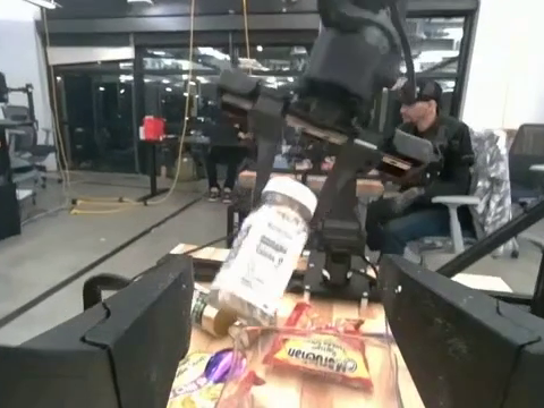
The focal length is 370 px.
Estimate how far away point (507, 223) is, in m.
0.625
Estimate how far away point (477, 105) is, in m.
3.784
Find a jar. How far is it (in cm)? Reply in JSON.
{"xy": [262, 260], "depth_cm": 26.4}
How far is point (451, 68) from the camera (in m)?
4.055
